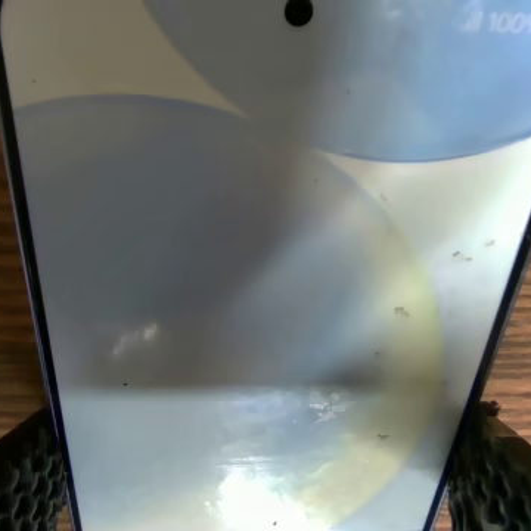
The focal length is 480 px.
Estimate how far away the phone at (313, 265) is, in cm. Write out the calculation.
Real span ~ 7.6 cm
Edges: (27, 265), (524, 265)
Span in pixels = 524 - 27 = 497 px
Distance from the camera = focal length * real span / span in pixels = 480 * 7.6 / 497 = 7.3 cm
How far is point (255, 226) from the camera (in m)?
0.071
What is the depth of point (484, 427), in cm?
8.4
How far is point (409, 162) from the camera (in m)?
0.066
